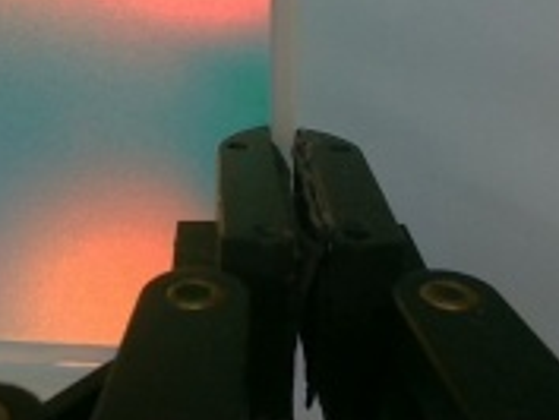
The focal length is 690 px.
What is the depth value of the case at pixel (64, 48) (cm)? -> It's roughly 14.5 centimeters from the lens.
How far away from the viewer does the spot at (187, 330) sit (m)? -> About 0.068 meters from the camera.
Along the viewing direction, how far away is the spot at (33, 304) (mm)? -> It's 172 millimeters away.
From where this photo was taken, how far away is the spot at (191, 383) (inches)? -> I'd say 2.4 inches.
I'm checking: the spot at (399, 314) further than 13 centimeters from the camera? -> no
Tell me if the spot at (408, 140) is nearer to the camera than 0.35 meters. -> yes
